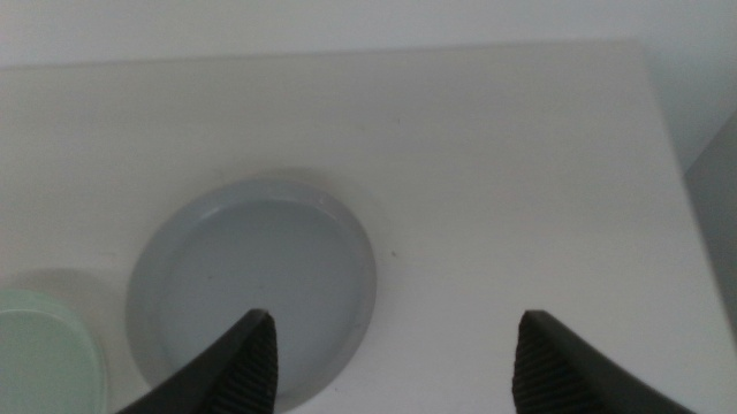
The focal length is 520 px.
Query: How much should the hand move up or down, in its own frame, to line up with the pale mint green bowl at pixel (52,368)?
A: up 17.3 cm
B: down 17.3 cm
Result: B
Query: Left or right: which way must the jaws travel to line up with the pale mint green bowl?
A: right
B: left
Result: B
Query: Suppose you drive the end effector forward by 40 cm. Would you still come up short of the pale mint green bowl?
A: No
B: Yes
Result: A
